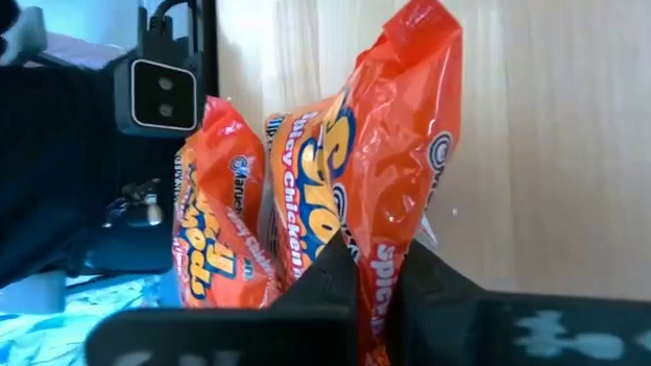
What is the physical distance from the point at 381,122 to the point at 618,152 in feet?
0.32

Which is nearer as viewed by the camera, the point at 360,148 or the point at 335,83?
the point at 360,148

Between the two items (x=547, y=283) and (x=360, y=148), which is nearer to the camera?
(x=360, y=148)

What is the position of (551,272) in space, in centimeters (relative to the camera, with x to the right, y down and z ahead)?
(8.5, 3.4, 12.7)

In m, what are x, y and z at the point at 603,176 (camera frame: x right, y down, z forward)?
(0.097, -0.002, 0.117)

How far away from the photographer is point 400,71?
0.07m

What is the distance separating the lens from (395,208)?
7.3 centimetres

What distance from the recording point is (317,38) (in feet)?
0.62

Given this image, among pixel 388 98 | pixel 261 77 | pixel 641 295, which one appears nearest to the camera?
pixel 388 98

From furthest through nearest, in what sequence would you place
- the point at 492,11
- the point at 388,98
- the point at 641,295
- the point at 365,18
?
the point at 365,18
the point at 492,11
the point at 641,295
the point at 388,98

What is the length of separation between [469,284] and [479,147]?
0.09 metres

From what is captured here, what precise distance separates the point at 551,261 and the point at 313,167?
0.10 m

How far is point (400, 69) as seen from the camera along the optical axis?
7.5 cm

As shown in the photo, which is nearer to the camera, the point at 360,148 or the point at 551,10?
the point at 360,148

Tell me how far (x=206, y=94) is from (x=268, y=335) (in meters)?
0.23

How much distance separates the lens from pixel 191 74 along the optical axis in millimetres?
228

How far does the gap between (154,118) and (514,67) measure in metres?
0.20

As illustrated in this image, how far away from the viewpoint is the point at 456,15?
0.477 ft

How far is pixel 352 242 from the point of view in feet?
0.26

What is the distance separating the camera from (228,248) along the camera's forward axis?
0.478 ft

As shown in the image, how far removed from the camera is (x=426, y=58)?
2.86 inches

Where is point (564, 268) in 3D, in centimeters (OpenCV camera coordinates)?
(8.9, 3.2, 12.4)

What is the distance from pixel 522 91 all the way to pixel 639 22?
0.125ft
